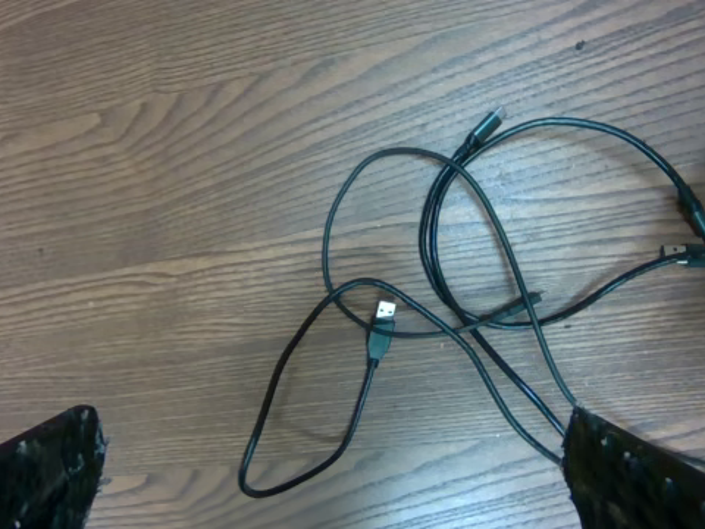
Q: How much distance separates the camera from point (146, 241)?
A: 14.1 in
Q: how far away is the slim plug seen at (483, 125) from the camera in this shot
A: 12.6 in
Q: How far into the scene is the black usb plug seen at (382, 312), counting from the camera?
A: 13.0 in
